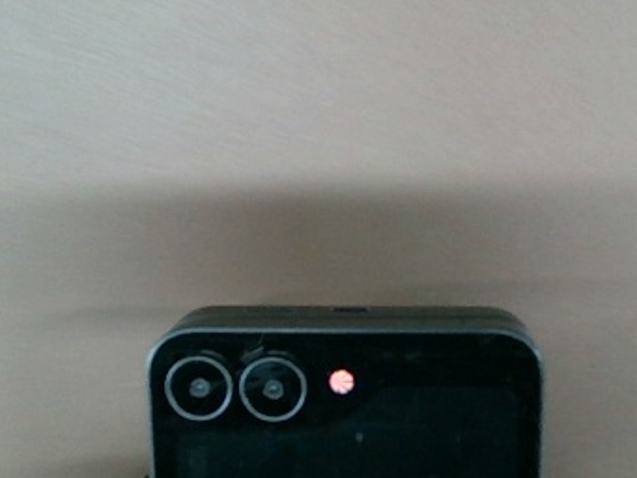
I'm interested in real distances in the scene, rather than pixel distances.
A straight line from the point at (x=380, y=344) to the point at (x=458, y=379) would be 1.6 cm long.
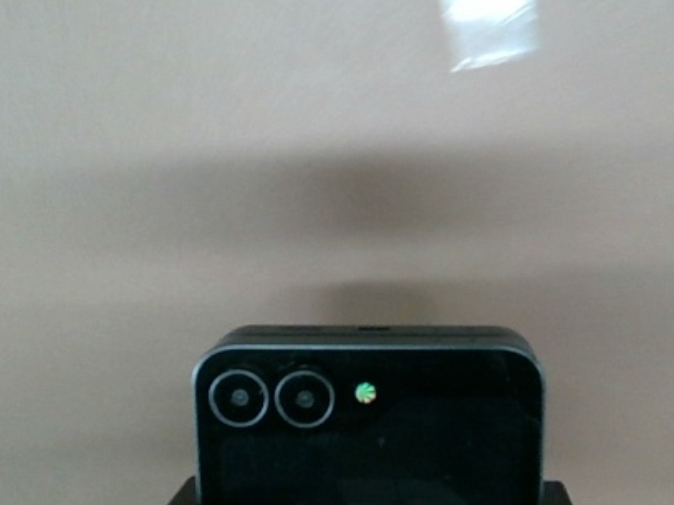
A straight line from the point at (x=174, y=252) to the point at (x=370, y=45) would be 9.6 cm long.
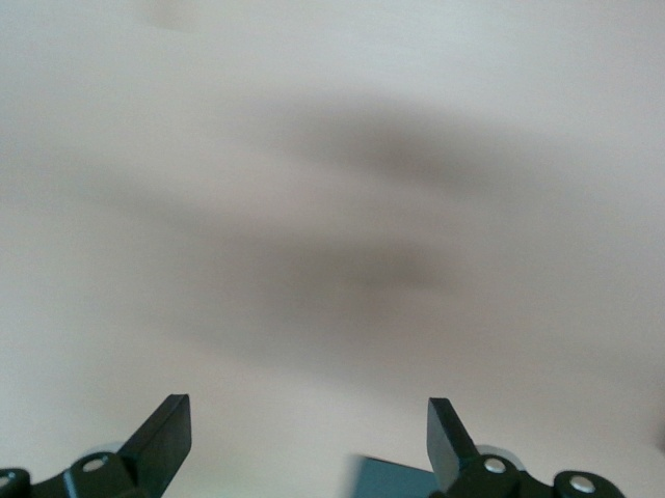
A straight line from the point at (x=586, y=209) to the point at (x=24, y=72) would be 41.4 cm long.
